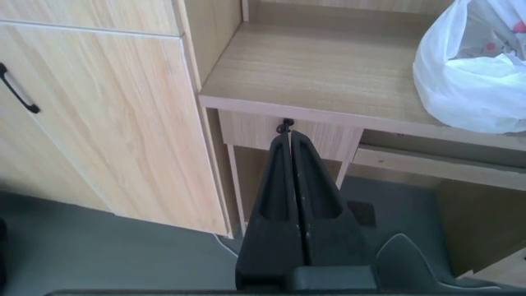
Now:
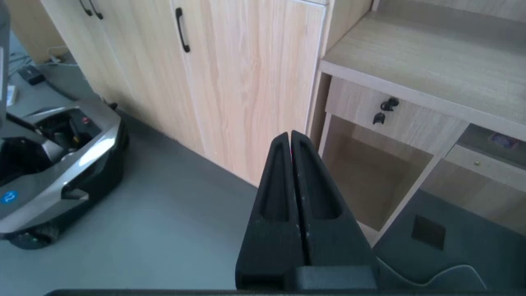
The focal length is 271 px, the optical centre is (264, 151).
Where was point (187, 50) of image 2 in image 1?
[36, 110]
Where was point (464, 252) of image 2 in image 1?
[393, 222]
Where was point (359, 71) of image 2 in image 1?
[243, 99]
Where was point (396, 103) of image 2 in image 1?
[291, 123]
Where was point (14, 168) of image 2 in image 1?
out of view
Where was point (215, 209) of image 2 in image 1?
[143, 270]
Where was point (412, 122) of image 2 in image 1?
[313, 137]
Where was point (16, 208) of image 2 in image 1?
out of view
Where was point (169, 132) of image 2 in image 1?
[60, 199]
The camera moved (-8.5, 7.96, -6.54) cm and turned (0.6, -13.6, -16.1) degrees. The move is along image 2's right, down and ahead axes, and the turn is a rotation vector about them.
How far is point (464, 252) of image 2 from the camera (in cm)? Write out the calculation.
Match in image 1: (393, 222)
Lens distortion: small
With the camera's turn undone = (393, 222) rotated by (-0.6, 13.6, 16.1) degrees = (452, 284)
Disparity in y = 284 - 252 = 32 px
Pixels from centre = 284 - 151 = 133 px
Depth = (focal length * move down - pixels from centre * move ahead) / disparity = (271 * 7.96 - 133 * (-6.54)) / 32 = (2157.16 - (-869.82)) / 32 = 3026.98 / 32 = 94.6 cm
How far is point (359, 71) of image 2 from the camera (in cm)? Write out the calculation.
Match in image 1: (243, 99)
Lens distortion: small
With the camera's turn undone = (243, 99) rotated by (-0.6, 13.6, 16.1) degrees = (322, 106)
Disparity in x = 322 - 359 = -37 px
Pixels from centre = 322 - 264 = 58 px
Depth = (focal length * move right - pixels from centre * move ahead) / disparity = (271 * (-8.5) - 58 * (-6.54)) / (-37) = (-2303.5 - (-379.32)) / (-37) = -1924.18 / (-37) = 52.0 cm
